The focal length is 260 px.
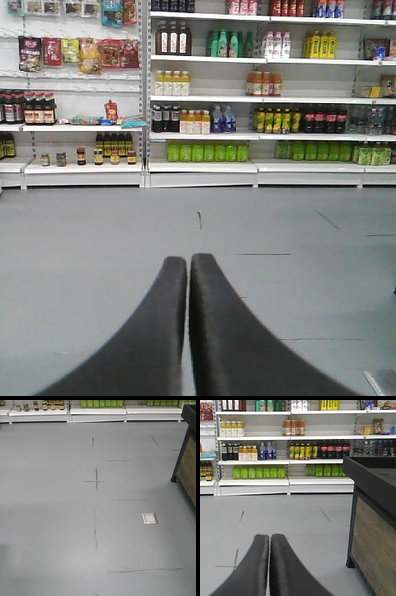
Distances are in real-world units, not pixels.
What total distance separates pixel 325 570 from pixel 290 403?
7.234 feet

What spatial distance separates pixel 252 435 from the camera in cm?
333.6

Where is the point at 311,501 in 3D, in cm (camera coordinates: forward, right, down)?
(306.3, 15.8, 4.0)

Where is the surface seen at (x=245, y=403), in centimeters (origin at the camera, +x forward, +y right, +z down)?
(314.4, -65.2, -117.0)

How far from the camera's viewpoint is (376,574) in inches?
54.89

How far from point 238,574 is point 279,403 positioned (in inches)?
132.11

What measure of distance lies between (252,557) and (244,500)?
2.99 meters

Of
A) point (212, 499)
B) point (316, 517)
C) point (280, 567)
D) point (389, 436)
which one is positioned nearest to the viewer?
point (280, 567)

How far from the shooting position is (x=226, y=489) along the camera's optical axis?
314.0 cm

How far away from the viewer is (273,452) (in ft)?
10.56

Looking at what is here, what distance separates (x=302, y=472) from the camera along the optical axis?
141.48 inches

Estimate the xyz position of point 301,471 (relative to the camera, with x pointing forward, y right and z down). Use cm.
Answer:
(359.1, 4.5, -35.8)

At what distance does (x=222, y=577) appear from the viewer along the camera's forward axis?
1629 mm

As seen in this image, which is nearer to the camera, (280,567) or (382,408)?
(280,567)

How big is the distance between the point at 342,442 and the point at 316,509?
110.8 centimetres

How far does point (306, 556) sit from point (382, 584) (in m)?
0.69

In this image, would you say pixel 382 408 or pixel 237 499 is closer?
pixel 237 499

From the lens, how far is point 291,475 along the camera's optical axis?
3.58 metres

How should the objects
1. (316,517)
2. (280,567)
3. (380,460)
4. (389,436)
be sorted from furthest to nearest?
(389,436)
(316,517)
(380,460)
(280,567)

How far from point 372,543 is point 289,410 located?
2.32 meters

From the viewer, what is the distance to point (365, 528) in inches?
60.16

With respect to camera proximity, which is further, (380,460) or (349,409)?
(349,409)

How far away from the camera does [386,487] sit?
43.93 inches
